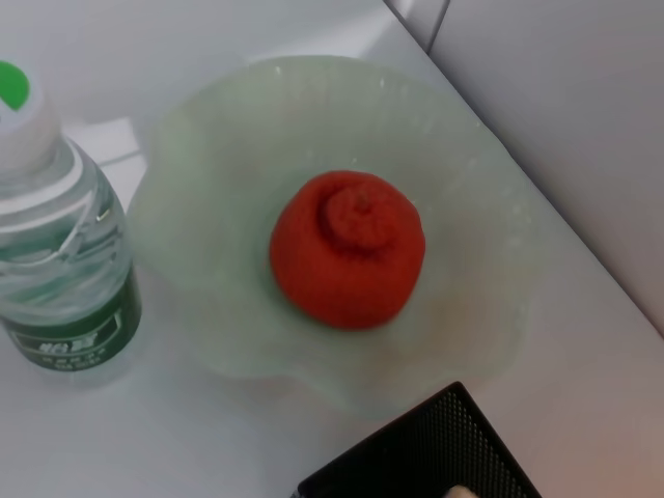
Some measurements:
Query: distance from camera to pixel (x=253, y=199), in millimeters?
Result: 379 mm
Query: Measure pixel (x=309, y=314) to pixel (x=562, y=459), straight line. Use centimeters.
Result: 15.7 cm
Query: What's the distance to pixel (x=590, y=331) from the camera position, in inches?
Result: 15.2 in
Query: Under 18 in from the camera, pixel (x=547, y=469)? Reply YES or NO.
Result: YES
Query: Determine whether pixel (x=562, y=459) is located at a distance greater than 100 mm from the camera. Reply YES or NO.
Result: YES
